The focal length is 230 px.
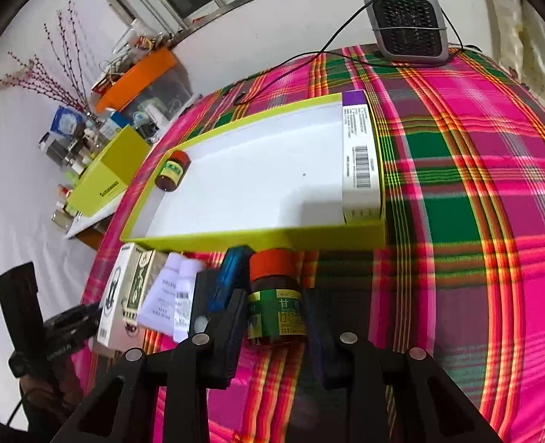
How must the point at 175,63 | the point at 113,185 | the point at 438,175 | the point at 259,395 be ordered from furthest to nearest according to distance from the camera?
the point at 175,63
the point at 113,185
the point at 438,175
the point at 259,395

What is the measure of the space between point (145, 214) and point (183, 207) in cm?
6.4

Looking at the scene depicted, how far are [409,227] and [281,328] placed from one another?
4.02 inches

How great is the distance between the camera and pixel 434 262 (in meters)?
0.11

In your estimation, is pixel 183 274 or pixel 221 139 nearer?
pixel 183 274

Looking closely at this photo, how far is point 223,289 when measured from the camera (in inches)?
5.32

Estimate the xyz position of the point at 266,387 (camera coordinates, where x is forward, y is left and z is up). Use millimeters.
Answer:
(114, 5, -102)

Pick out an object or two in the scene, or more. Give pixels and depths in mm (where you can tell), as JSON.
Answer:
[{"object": "plaid cloth", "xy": [483, 241]}, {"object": "orange-capped bottle", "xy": [276, 299], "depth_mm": 107}, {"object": "yellow tray", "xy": [242, 237], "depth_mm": 152}]

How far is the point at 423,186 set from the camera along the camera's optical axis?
13.9 cm

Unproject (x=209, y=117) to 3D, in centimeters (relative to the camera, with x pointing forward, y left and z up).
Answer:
(41.4, 12.6, 21.0)

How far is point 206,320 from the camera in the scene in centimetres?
13.5

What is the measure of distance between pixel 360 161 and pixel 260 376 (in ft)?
0.49

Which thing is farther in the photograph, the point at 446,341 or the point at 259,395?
the point at 259,395

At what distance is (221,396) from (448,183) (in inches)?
8.79

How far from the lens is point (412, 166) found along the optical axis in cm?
15.2

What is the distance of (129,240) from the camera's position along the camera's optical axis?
219 mm

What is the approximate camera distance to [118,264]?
193 millimetres

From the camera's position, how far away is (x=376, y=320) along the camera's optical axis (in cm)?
11.1
